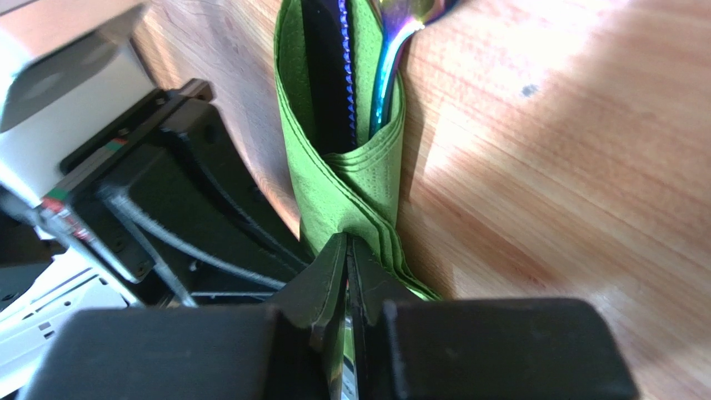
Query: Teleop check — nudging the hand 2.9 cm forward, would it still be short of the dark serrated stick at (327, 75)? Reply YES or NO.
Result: NO
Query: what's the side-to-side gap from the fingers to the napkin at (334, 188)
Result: 0.5 cm left
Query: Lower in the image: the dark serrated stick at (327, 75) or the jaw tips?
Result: the jaw tips
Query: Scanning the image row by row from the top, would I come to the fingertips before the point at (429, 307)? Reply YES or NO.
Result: YES
